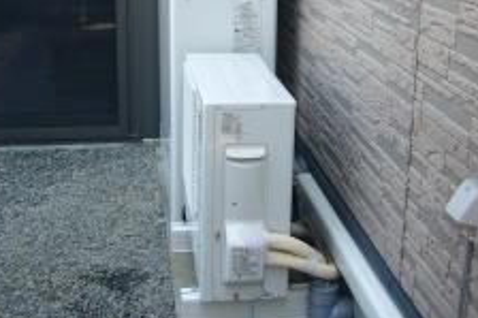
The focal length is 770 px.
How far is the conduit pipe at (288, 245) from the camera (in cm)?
259.4
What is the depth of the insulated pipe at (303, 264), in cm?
261.6
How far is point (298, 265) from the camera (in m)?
2.569
